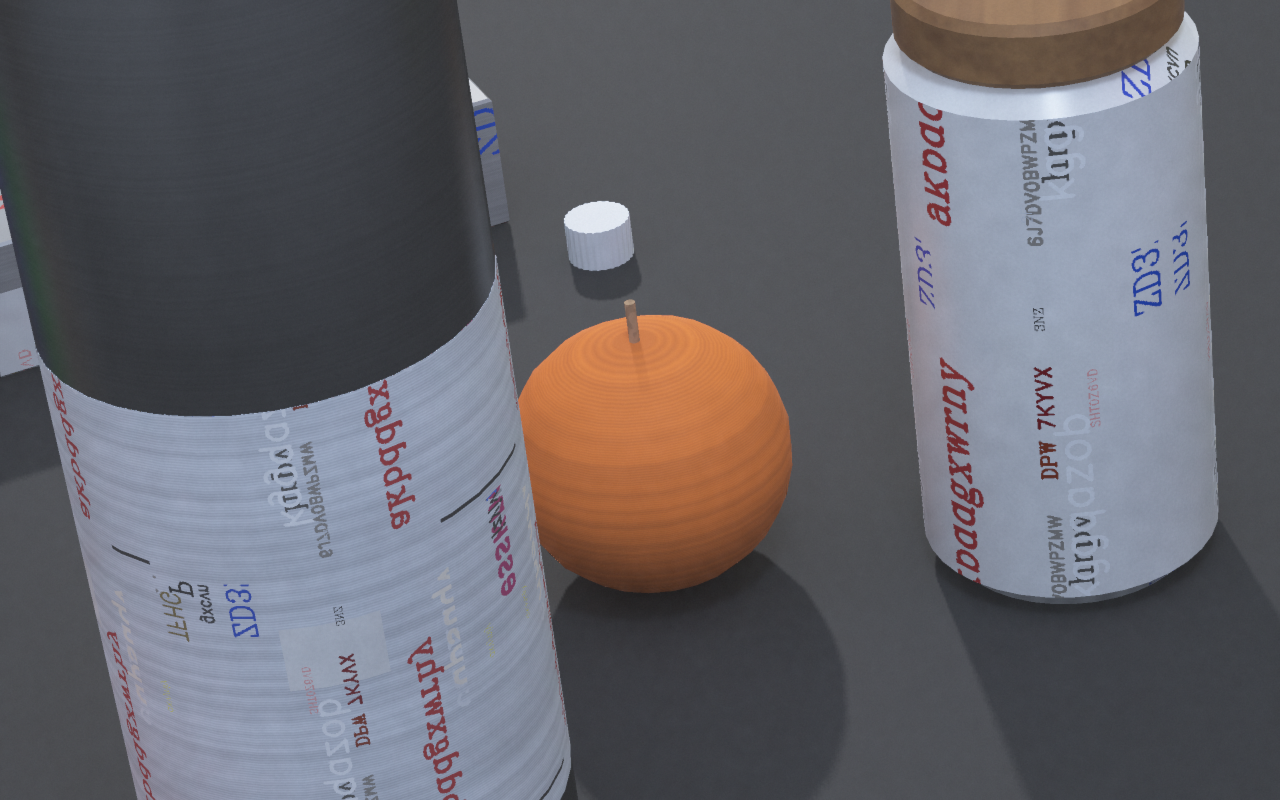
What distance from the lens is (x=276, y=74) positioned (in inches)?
25.94

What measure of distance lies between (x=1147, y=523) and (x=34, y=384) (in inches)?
12.45

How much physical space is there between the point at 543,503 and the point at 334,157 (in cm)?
22.1

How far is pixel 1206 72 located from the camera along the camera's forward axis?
109.8cm

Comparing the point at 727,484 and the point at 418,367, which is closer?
the point at 418,367

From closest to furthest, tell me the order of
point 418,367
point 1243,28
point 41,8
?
point 41,8, point 418,367, point 1243,28

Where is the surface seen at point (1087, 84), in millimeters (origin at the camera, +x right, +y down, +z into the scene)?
(94, -66, 812)

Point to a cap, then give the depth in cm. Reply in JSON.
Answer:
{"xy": [599, 235], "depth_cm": 103.4}

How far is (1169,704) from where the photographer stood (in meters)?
0.84

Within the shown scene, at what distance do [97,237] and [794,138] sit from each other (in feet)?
1.44

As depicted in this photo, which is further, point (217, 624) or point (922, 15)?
point (922, 15)

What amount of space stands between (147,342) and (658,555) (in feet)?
0.71

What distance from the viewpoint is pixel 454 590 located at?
725 millimetres

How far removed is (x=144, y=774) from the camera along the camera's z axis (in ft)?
2.49

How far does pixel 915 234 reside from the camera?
84.6 cm

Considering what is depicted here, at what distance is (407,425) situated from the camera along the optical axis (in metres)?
0.70

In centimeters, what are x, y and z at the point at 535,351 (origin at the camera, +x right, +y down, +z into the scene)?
(-2.7, -1.3, 100.6)

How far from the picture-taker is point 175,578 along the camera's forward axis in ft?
2.34
